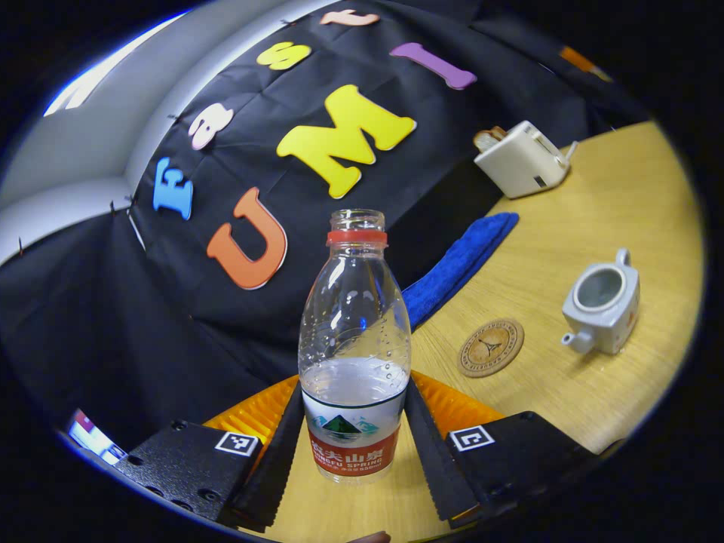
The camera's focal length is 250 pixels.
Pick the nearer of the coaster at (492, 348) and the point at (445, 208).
the coaster at (492, 348)
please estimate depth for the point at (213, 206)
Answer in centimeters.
67 cm
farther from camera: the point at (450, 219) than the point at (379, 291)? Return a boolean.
true
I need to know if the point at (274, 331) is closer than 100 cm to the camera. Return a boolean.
true
